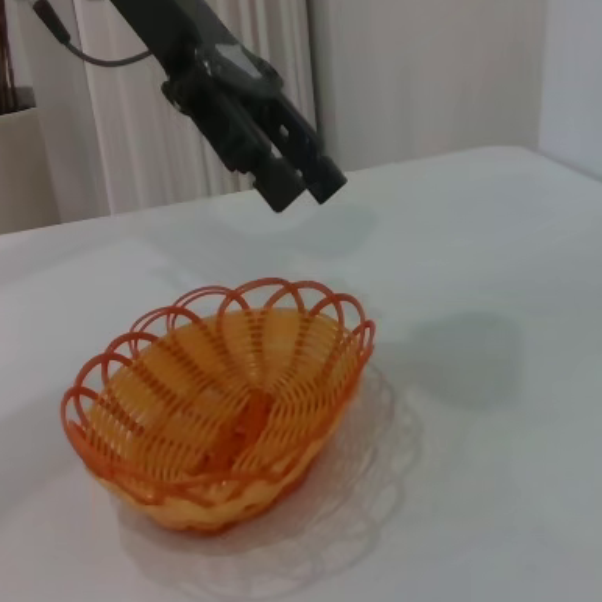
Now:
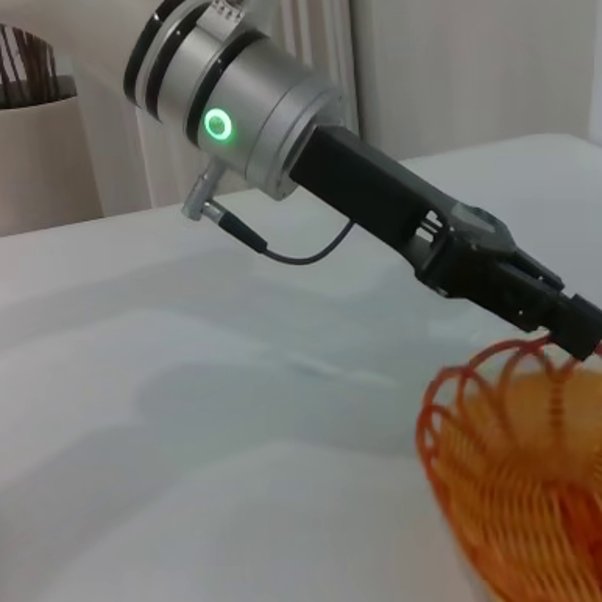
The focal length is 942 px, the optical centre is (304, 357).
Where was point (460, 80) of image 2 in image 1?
[417, 95]
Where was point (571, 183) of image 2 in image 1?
[522, 192]
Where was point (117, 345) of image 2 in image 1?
[77, 345]
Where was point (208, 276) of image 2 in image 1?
[167, 279]
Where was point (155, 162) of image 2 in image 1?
[114, 174]
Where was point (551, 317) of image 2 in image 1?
moved
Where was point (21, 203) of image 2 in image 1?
out of view
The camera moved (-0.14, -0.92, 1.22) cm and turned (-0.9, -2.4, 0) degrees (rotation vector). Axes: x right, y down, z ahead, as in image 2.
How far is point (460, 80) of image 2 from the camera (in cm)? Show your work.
In image 1: (417, 95)
Lens distortion: small
With the camera's turn undone = (417, 95) rotated by (0.9, 2.4, 0) degrees = (458, 77)
Shift in y = 77 − 80 = -3 px, too small to triangulate
Depth ≈ 155.9 cm
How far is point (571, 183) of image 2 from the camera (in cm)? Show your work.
In image 1: (522, 192)
Lens distortion: small
With the camera's turn undone = (522, 192) rotated by (0.9, 2.4, 0) degrees = (565, 175)
Shift in y = 175 − 183 = -8 px, too small to triangulate
Depth ≈ 72.8 cm
